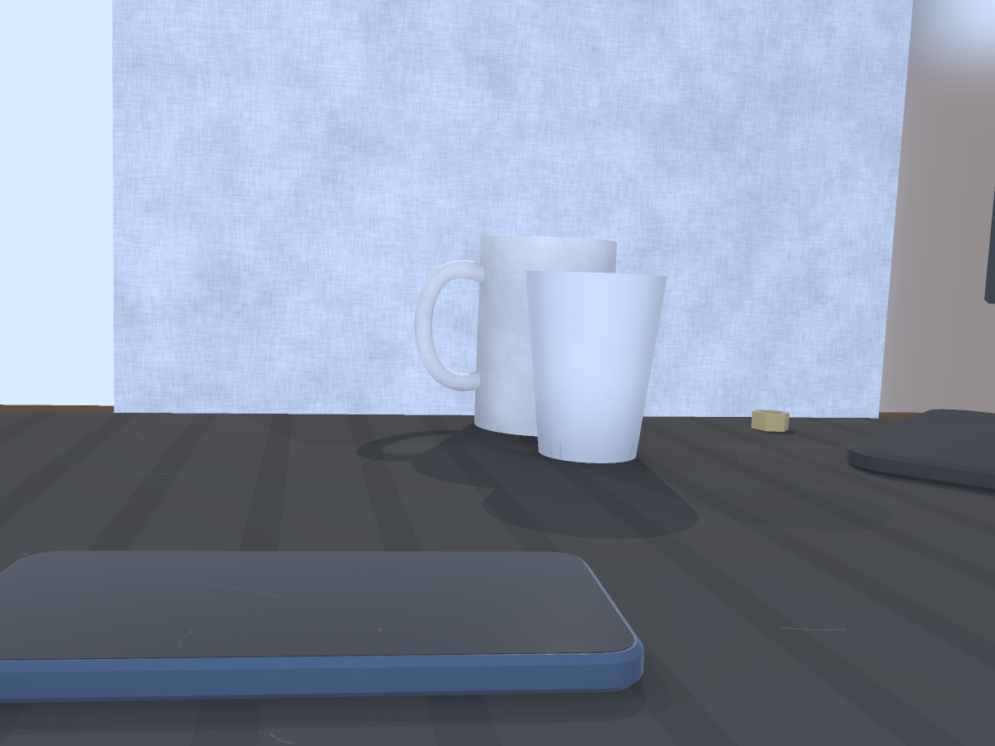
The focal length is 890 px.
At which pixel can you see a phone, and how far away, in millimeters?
(307, 626), 186 millimeters

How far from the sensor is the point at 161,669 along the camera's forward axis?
16.7cm

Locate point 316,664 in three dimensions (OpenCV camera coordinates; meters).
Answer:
(-0.035, 0.056, 0.171)

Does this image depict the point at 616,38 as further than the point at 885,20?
No

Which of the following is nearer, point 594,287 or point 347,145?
point 594,287

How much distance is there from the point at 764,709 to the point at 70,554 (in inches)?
6.66

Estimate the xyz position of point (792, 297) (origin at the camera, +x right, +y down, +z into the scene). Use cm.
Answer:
(31.3, -8.0, 95.1)

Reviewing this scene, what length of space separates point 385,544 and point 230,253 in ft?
2.027

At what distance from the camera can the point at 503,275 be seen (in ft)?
1.562

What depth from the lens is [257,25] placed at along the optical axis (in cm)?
81.2

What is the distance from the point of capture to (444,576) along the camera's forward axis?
0.221m

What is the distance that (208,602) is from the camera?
19.7 cm

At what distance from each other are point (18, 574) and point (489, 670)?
11.7cm

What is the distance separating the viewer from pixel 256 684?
0.555 feet

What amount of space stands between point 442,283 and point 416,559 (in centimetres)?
27.1

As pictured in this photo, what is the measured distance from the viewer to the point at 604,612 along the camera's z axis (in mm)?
200

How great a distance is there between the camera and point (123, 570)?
216 millimetres

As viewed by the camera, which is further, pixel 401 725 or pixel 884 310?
pixel 884 310
